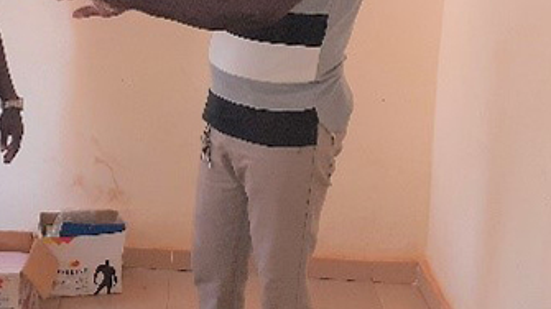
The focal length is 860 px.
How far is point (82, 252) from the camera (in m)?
2.809
